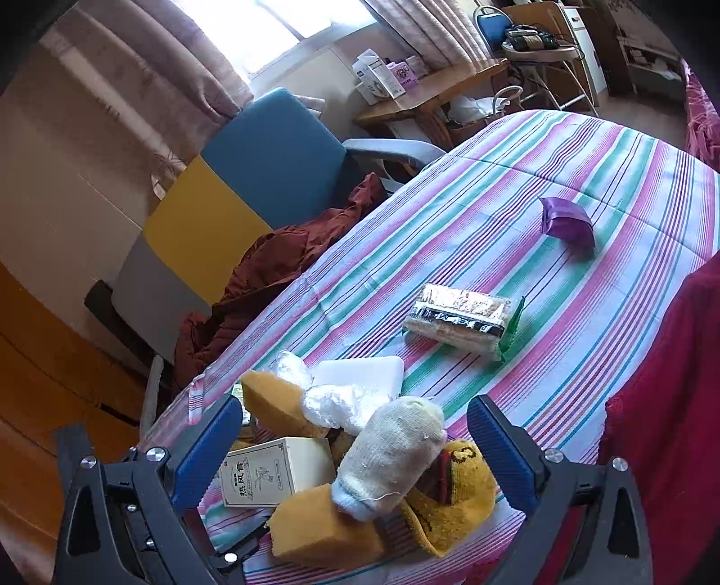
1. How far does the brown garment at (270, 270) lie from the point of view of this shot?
Maybe 55.0 centimeters.
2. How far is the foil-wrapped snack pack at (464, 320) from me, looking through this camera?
21.3 centimeters from the camera.
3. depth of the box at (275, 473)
Around 17.1 centimeters.
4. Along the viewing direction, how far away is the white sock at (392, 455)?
That's 12.6 centimeters.
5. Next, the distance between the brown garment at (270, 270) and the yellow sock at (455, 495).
Somewhere around 52.1 centimeters.
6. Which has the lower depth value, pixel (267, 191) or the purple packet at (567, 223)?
Looks like the purple packet at (567, 223).
